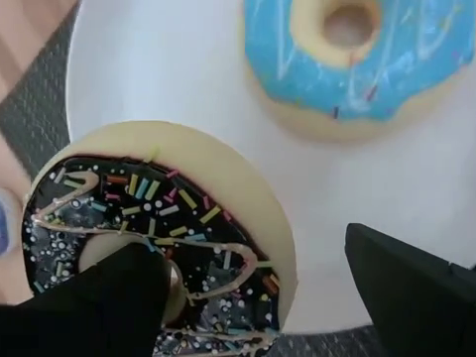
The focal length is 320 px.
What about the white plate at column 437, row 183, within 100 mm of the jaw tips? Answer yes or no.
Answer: Yes
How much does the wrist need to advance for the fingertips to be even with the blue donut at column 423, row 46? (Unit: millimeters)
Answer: Approximately 14 mm
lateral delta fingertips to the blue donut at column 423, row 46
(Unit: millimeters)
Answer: 50 mm right
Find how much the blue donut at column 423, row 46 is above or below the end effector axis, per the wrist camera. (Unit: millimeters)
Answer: 60 mm up
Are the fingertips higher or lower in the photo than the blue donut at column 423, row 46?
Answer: Lower
